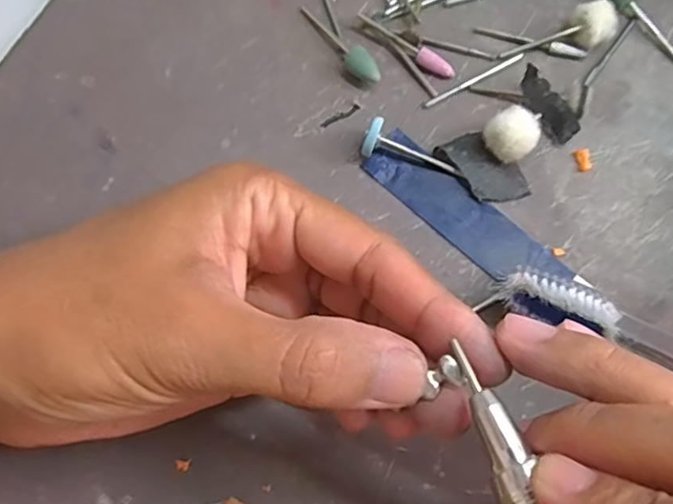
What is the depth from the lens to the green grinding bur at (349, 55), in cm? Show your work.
Edges: (303, 8), (372, 85)
Physical span across the line of sight ~ 4.0 cm
Span in pixels = sqrt((372 - 303)**2 + (85 - 8)**2) = 103 px
Focal length ~ 590 px
Distance from the camera = focal length * physical span / span in pixels = 590 * 4.0 / 103 = 22.9 cm
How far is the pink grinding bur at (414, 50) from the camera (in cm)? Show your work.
Edges: (364, 12), (449, 79)
Physical span across the line of sight ~ 4.2 cm
Span in pixels = sqrt((449 - 364)**2 + (79 - 12)**2) = 108 px
Distance from the camera = focal length * physical span / span in pixels = 590 * 4.2 / 108 = 22.9 cm
